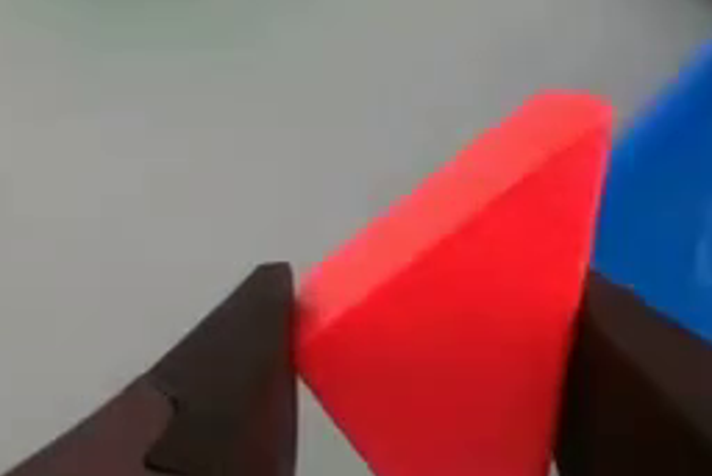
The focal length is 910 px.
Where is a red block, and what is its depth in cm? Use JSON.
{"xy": [460, 307], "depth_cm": 8.2}
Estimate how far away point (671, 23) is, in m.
0.253
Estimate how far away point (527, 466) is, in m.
0.087
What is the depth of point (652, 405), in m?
0.073
